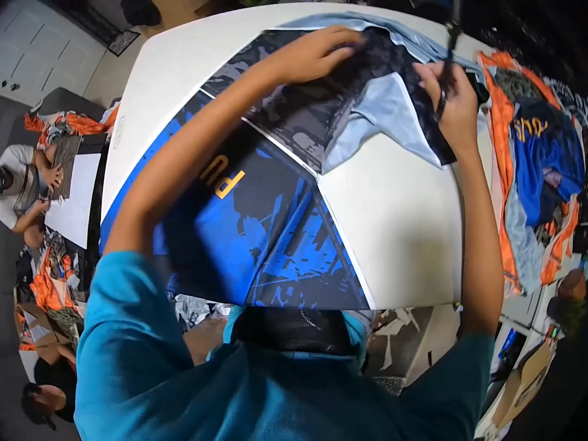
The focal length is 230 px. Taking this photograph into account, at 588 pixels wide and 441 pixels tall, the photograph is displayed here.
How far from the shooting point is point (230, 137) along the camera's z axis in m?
0.32

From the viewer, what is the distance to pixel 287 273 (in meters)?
0.30

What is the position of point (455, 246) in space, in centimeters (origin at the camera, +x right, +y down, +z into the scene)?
(25.0, 3.8, 28.1)

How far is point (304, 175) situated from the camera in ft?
1.00

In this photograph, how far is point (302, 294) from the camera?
296 mm

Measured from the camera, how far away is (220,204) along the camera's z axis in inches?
12.29

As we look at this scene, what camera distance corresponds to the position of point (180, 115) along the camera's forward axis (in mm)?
322

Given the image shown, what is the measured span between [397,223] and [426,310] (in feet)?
3.25

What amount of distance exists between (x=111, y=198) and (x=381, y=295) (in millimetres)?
491

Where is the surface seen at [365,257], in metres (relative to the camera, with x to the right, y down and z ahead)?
(0.097, 0.049, 0.292)

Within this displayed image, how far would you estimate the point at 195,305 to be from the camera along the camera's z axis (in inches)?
38.14

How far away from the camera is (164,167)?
8.43 inches

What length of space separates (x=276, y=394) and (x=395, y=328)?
3.406 ft

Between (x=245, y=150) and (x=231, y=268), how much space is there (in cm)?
17.1

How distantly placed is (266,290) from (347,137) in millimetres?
240

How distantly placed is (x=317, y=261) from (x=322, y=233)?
39 millimetres

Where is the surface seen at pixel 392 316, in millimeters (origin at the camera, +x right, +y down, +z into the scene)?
(502, 473, 983)

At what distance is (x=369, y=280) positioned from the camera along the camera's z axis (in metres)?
0.29
